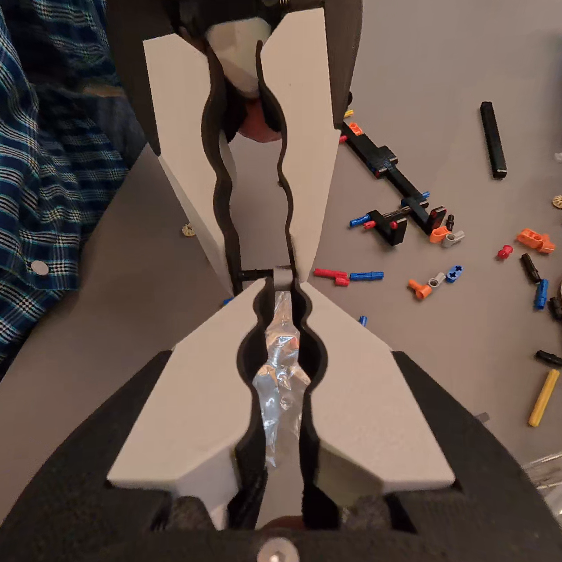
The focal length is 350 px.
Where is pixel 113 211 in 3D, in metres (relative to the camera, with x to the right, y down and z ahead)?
(-0.144, -0.057, 0.314)

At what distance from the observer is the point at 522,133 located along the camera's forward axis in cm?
34.2

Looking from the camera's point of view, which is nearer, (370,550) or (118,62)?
(370,550)

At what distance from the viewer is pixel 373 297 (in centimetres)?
25.1

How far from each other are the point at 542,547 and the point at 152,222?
0.31 metres

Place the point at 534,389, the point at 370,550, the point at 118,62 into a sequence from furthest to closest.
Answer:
1. the point at 534,389
2. the point at 118,62
3. the point at 370,550

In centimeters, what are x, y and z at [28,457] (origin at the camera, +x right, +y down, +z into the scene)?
(-15.0, 10.7, 20.0)

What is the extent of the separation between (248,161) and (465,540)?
13.07 inches

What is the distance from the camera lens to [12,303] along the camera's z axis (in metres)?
0.23

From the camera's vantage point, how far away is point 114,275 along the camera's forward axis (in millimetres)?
276

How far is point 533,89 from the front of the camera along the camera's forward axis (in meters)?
0.38

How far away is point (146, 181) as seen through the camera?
1.095ft

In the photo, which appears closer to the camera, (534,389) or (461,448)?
(461,448)

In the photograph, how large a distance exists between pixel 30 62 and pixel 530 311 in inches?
16.08

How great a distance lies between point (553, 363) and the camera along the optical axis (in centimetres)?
21.3

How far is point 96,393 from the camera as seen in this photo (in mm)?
222

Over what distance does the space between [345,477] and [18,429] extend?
23.4cm

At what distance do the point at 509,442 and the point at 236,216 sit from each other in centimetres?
24.8

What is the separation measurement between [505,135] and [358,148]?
139 mm

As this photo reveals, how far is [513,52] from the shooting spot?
0.42m

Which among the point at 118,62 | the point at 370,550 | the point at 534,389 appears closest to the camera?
the point at 370,550

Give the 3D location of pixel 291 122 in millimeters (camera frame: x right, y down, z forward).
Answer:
(4, -59, 142)
